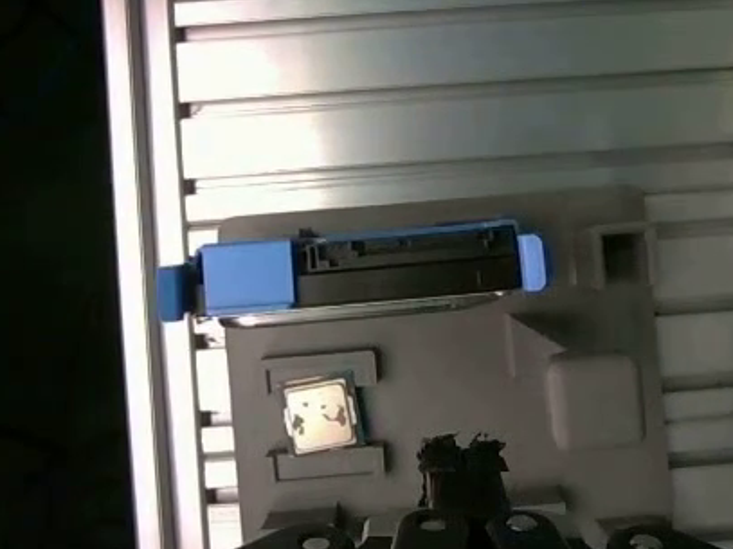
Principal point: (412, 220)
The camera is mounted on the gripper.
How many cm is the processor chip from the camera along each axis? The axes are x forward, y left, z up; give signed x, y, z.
34.4, 4.6, -8.8
